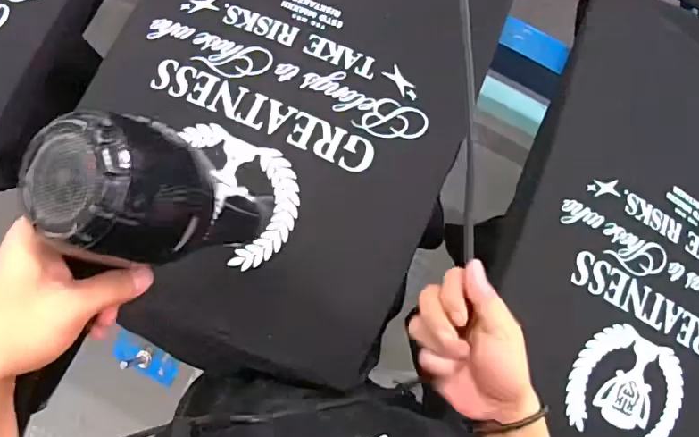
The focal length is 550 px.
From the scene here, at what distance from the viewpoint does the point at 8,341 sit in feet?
0.846

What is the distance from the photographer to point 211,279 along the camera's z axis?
544 millimetres

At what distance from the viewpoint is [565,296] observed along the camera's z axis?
566mm

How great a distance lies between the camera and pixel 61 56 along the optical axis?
635 millimetres

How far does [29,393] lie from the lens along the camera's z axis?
0.301 metres

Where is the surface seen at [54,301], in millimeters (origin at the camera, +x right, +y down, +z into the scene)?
(-164, 45, 273)

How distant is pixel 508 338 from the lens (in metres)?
0.386

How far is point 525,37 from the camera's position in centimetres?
69.0

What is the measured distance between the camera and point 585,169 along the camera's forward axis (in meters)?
0.598

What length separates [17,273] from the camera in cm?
26.8
